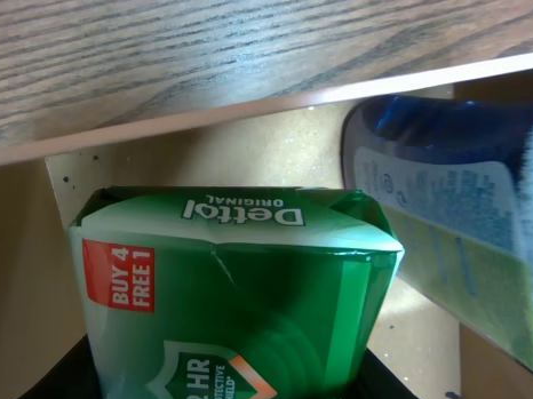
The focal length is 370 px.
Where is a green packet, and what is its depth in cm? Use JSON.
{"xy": [236, 276], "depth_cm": 5.7}
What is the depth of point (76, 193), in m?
0.157
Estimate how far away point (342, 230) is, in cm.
6.3
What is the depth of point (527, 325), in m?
0.085
